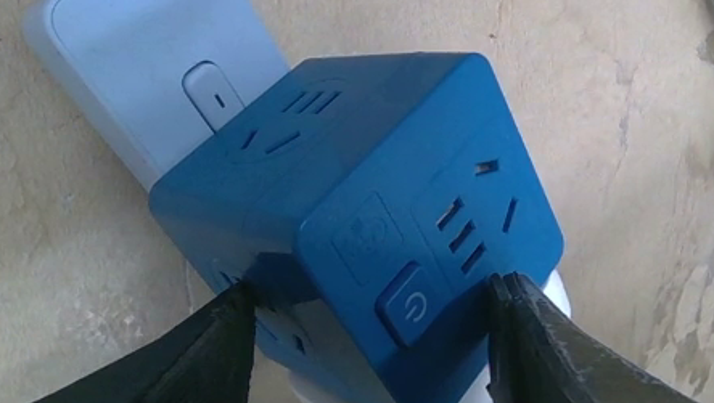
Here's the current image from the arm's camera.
**please estimate depth for the cube located at [367, 185]**
Maybe 4.8 in.

**Report the point-to-point distance between the cube located at [367, 185] and point [135, 220].**
Somewhere around 3.7 in.

**Any idea how far point [200, 206] is from point [565, 21]?**
It's about 7.4 in.

**Let me know the depth of point [565, 21].**
Depth: 10.6 in.

**What depth would a depth sensor at the camera report for point [428, 81]?**
About 5.2 in.

**Point [372, 162] to point [428, 81], how far?**
0.9 in or so.

**Let me know the depth of point [488, 207].**
It's 5.6 in away.

**Point [135, 220] is less than 10 in from camera, true?**
Yes.

